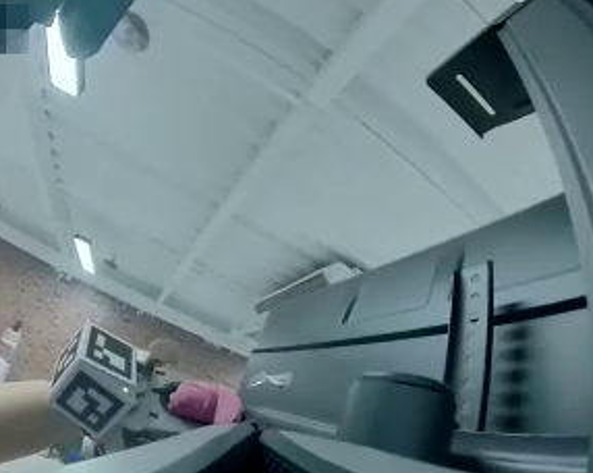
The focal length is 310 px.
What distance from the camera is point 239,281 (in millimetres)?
3384

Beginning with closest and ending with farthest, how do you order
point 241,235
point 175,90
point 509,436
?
point 509,436, point 175,90, point 241,235

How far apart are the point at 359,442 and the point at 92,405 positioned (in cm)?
23.6

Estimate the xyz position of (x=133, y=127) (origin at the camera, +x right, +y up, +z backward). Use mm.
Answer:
(-1071, 758, -1900)

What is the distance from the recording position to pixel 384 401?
10.8 centimetres

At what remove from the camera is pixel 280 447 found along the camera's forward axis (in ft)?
0.28

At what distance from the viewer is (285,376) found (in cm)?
43.3

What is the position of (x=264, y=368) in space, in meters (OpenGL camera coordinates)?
(-0.053, -0.225, -0.501)

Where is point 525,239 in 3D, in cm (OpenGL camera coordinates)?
(20.6, 0.2, -25.4)

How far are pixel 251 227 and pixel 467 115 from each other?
2.25 m

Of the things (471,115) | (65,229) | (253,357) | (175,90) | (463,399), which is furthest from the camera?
(65,229)

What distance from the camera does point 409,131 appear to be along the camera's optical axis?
1526 millimetres

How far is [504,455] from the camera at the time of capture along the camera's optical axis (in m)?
0.10

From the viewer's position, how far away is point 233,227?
2.58 metres

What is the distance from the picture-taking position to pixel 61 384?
7.95 inches

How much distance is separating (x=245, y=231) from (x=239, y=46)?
149.9 cm

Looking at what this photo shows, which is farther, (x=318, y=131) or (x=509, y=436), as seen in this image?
(x=318, y=131)

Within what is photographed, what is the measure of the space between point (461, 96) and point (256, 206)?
6.689 ft

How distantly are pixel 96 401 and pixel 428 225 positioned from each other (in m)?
2.08

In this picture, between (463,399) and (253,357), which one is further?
(253,357)

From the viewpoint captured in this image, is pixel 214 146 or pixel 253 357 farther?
pixel 214 146

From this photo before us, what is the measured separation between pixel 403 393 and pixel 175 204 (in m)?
2.61

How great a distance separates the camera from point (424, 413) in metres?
0.10
